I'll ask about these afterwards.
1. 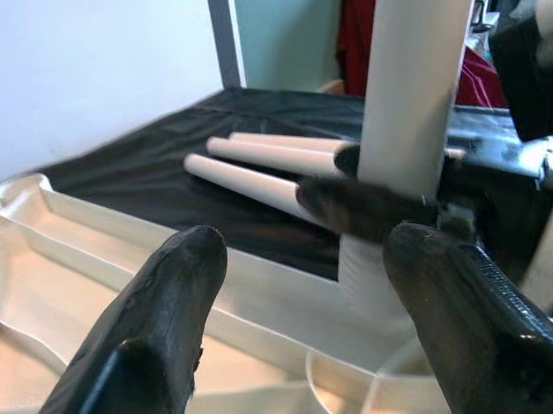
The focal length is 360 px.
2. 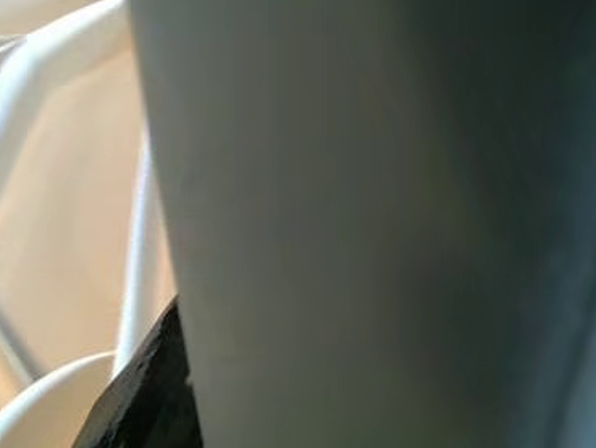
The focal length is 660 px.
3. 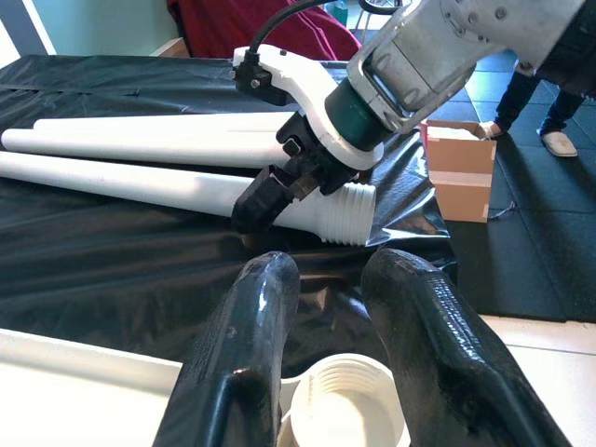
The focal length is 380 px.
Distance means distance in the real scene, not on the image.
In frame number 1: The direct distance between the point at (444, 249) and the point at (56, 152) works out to 0.680 metres.
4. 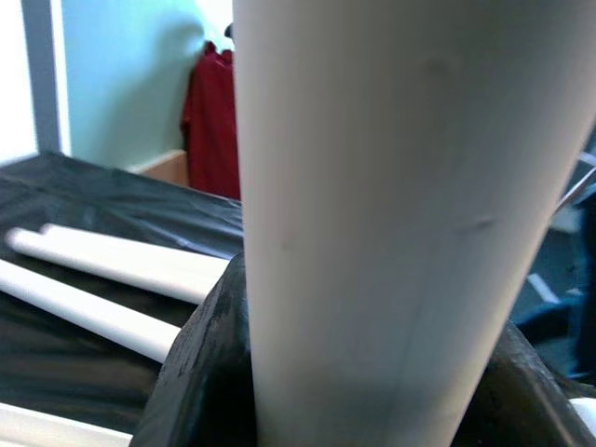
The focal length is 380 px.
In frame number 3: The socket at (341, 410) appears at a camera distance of 0.202 metres.
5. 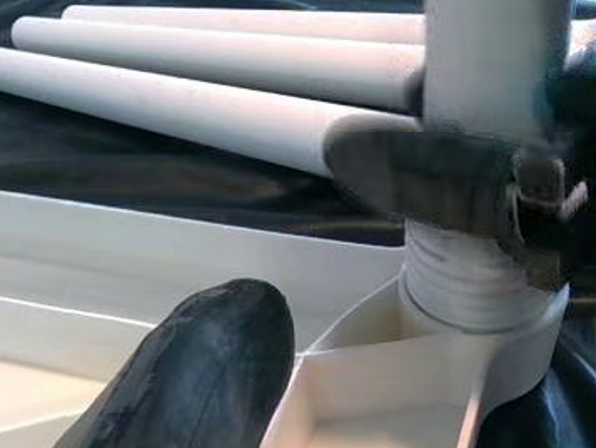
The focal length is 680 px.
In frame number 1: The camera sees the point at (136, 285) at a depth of 0.067 metres.
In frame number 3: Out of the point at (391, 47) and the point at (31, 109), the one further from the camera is the point at (31, 109).
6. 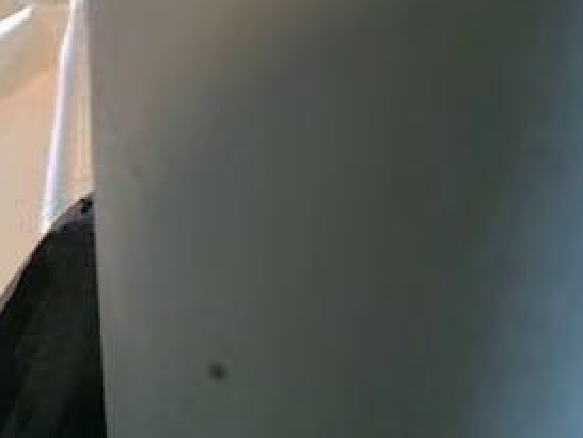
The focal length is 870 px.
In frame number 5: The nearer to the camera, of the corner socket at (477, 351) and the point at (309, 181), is the corner socket at (477, 351).
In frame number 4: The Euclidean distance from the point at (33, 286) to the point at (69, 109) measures 0.700 metres.
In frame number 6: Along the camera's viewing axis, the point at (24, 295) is 0.070 metres out.
